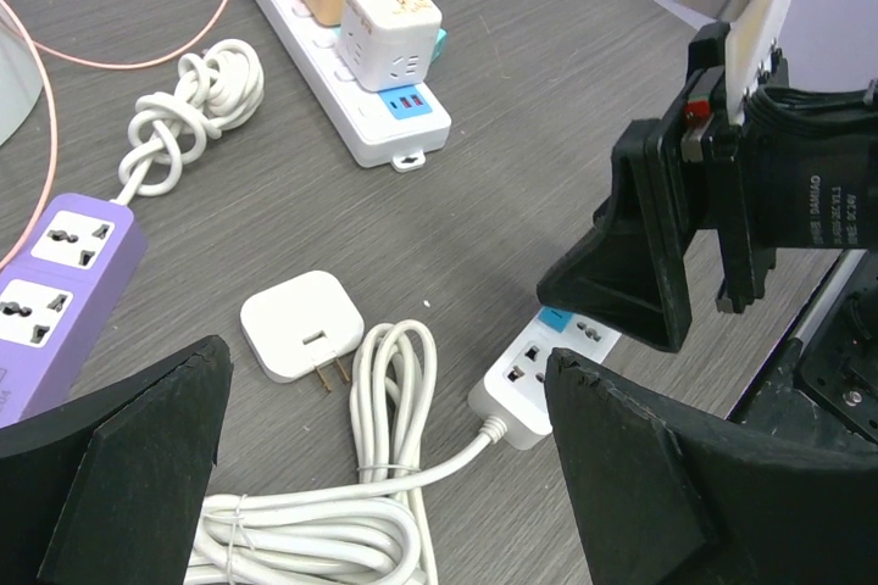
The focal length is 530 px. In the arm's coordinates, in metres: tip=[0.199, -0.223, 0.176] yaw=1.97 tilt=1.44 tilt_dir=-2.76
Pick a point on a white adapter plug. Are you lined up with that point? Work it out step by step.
White adapter plug: at (303, 326)
Where the gripper would land if it went straight down: (340, 489)
Error right in the image ≈ -0.029 m
Error up in the image ≈ 0.088 m
Image right, in the arm's axes = (cos(yaw), sin(yaw)) = (cos(1.97), sin(1.97)) = (-0.389, 0.921)
Image up, in the arm's axes = (-sin(yaw), cos(yaw)) = (-0.921, -0.389)
Move = error right · image right + error up · image up = -0.029 · (-0.389, 0.921) + 0.088 · (-0.921, -0.389) = (-0.070, -0.061) m
Target = tip + move = (0.199, -0.223) + (-0.070, -0.061) = (0.129, -0.284) m
Length of the move = √((-0.070)² + (-0.061)²) = 0.093 m
Lined up (within 0.02 m)? 0.093 ≥ 0.02, so no
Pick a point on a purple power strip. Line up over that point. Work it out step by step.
Purple power strip: at (5, 372)
Where the gripper would land if it went straight down: (340, 489)
Error right in the image ≈ -0.169 m
Error up in the image ≈ 0.041 m
Image right, in the arm's axes = (cos(yaw), sin(yaw)) = (cos(1.97), sin(1.97)) = (-0.389, 0.921)
Image up, in the arm's axes = (-sin(yaw), cos(yaw)) = (-0.921, -0.389)
Move = error right · image right + error up · image up = -0.169 · (-0.389, 0.921) + 0.041 · (-0.921, -0.389) = (0.028, -0.172) m
Target = tip + move = (0.199, -0.223) + (0.028, -0.172) = (0.227, -0.395) m
Length of the move = √(0.028² + (-0.172)²) = 0.174 m
Already lined up (within 0.02 m)? 0.174 ≥ 0.02, so no
